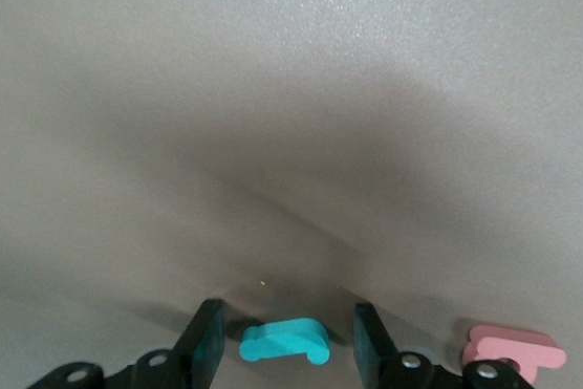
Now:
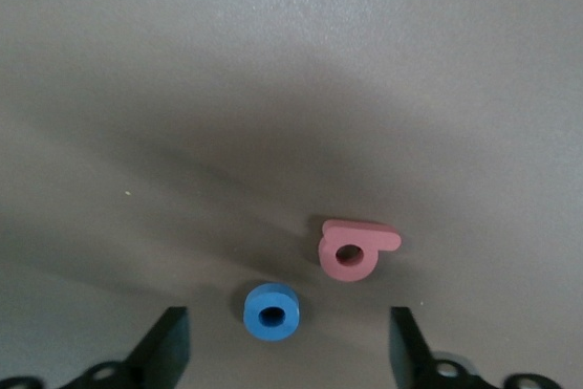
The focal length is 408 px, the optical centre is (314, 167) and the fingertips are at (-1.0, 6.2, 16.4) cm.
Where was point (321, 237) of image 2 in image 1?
[468, 344]
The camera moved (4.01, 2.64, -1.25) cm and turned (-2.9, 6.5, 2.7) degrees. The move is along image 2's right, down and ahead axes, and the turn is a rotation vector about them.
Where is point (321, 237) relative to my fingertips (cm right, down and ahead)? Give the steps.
Same point in image 1: (468, 344)
Lens distortion: small
Without the rotation = (468, 344) rotated by (2.9, -6.5, -2.7) degrees = (422, 308)
Shift in x = 422 - 321 = 101 px
Pixels from centre = 422 - 314 = 108 px
Depth = (focal length * move right - pixels from centre * move ahead) / shift = (408 * 4.01 - 108 * (-1.25)) / 101 = (1636.08 - (-135)) / 101 = 1771.08 / 101 = 17.5 cm
Right of the camera = (x - centre x) * depth / focal length = (321 - 314) * 17.5 / 408 = 0.3 cm
Down from the camera = (y - centre y) * depth / focal length = (237 - 167) * 17.5 / 408 = 3.0 cm
Offset = (right, down, depth) - fingertips = (0.3, 3.0, 17.5) - (-1.0, 6.2, 16.4) = (1.3, -3.2, 1.1) cm
Would closing now pinch that exact spot? no
